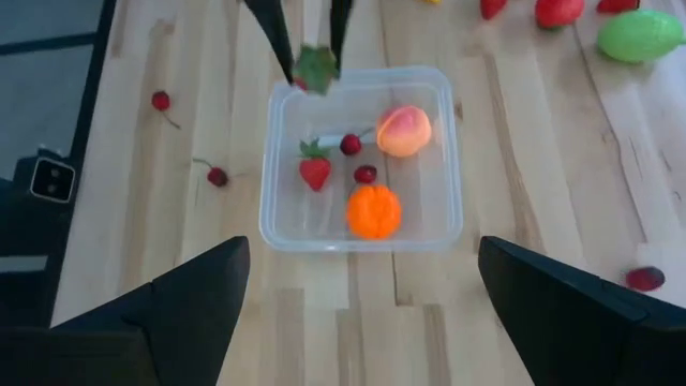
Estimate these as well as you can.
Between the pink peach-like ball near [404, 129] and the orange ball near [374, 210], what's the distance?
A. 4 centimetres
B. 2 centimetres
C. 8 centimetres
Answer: C
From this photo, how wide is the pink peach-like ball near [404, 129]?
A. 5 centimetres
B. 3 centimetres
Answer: A
